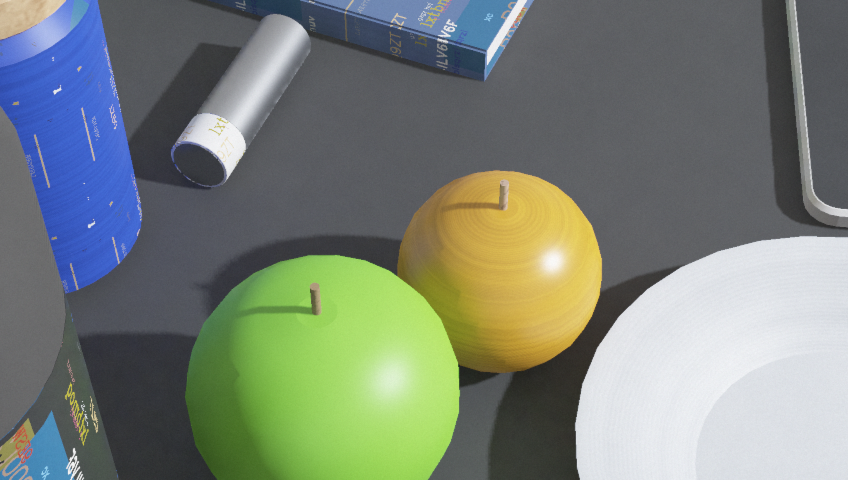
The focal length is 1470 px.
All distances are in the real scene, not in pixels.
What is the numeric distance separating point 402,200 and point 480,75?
0.066m

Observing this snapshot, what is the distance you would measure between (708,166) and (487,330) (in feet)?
0.437

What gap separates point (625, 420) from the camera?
422mm

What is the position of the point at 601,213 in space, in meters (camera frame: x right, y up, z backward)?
(0.060, 0.009, -0.494)

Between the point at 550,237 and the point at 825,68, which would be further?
the point at 825,68

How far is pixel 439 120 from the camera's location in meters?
0.523

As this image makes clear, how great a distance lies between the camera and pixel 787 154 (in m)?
0.512

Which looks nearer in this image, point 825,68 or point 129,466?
point 129,466

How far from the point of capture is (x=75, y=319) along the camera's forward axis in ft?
1.521

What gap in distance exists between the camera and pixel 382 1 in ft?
1.786

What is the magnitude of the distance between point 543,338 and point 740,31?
0.632 ft

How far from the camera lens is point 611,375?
429 mm

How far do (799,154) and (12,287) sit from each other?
334 mm

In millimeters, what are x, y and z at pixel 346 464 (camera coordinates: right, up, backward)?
(-20, -57, -371)

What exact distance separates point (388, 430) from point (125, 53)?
0.234 m

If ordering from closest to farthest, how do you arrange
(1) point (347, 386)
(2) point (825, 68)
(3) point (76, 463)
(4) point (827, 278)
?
(3) point (76, 463)
(1) point (347, 386)
(4) point (827, 278)
(2) point (825, 68)

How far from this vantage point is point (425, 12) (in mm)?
540

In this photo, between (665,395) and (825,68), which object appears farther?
(825,68)

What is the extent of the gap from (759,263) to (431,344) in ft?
0.416

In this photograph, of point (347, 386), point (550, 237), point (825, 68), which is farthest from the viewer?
point (825, 68)

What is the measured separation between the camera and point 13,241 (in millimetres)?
240

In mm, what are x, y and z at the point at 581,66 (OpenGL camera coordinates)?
(58, 64, -542)

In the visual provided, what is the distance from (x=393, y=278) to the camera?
39.8 centimetres
